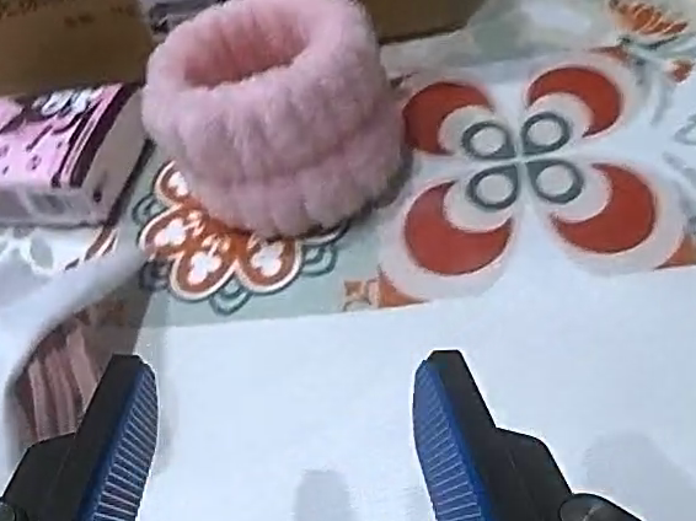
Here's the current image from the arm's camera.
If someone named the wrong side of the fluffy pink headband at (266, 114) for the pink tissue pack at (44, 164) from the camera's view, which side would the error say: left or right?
right
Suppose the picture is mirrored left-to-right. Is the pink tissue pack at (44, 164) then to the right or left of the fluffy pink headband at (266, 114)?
right
